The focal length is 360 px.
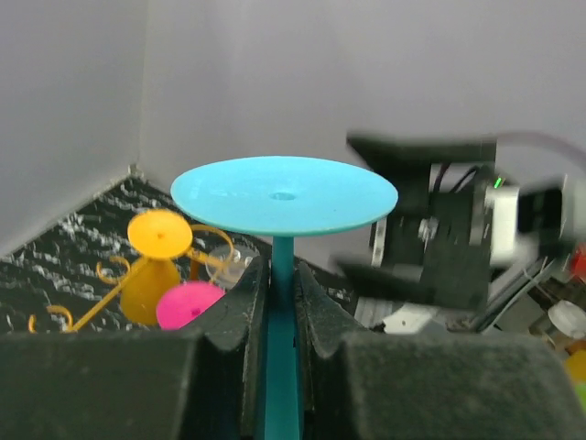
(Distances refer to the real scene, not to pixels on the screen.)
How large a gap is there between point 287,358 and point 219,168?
0.076m

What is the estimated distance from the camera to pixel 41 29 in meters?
0.625

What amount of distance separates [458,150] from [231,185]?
226 millimetres

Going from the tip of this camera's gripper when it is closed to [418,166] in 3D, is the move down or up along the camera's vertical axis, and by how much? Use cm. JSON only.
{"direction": "up", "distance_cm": 6.4}

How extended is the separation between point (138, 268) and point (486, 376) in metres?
0.501

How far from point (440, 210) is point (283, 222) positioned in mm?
246

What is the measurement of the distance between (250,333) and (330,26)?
0.727 meters

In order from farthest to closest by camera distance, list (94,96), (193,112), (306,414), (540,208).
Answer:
1. (193,112)
2. (94,96)
3. (540,208)
4. (306,414)

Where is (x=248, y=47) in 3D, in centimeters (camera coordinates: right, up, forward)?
(-8.1, 37.5, 76.5)

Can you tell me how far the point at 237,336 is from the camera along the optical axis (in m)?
0.073

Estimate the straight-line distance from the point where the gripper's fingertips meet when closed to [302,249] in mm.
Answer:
842

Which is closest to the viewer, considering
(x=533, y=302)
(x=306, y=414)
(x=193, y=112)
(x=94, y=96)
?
(x=306, y=414)

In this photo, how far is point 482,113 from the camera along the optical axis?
26.49 inches

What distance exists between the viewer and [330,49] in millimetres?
703

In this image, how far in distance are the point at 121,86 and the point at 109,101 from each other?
0.155ft

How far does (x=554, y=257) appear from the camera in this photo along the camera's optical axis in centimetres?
26.0

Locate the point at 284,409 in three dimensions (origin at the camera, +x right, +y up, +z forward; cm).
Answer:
(-0.1, -6.7, 12.7)

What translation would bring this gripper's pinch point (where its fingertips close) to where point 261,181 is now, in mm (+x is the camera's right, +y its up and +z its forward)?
(-8, 35, -12)

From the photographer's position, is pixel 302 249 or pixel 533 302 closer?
pixel 302 249

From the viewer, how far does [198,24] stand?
2.569ft

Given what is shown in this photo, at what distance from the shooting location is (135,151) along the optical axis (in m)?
1.026

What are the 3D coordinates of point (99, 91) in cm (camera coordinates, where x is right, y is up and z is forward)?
(-42.1, 29.5, 80.2)

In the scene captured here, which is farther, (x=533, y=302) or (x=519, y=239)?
(x=533, y=302)

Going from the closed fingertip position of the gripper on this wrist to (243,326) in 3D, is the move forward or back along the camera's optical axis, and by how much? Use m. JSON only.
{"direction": "back", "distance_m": 0.068}

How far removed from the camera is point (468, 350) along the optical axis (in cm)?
3.3

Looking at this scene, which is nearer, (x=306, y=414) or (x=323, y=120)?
(x=306, y=414)

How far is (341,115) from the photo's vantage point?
766 millimetres
